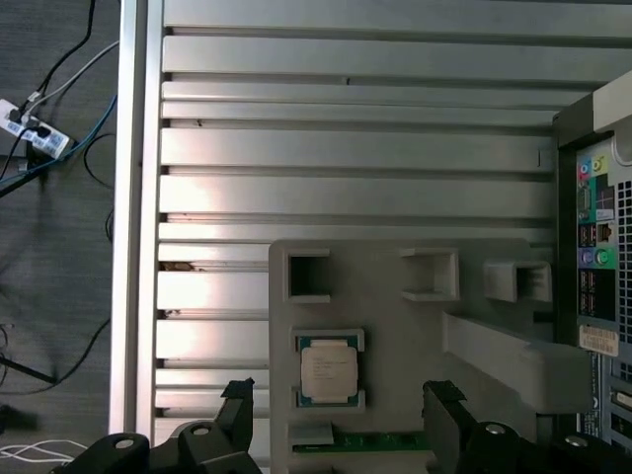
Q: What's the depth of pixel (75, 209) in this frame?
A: 113.1 cm
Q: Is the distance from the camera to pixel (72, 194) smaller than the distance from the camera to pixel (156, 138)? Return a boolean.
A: false
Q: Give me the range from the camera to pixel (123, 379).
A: 31.3 cm
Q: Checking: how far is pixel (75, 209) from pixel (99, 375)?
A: 48.6 cm
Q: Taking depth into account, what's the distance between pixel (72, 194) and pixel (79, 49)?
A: 43.4 cm
